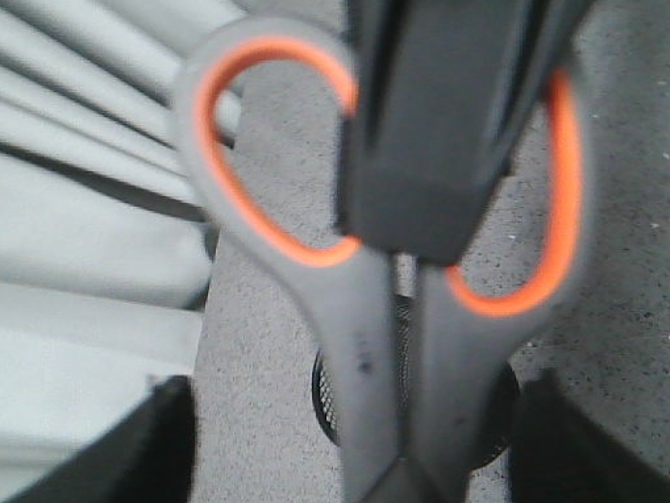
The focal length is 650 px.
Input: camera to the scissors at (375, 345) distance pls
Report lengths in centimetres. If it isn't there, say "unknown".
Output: 10.3 cm
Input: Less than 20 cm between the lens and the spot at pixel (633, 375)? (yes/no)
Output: No
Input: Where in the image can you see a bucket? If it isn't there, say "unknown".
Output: unknown
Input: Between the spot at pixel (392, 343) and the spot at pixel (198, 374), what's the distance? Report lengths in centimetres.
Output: 51.6 cm
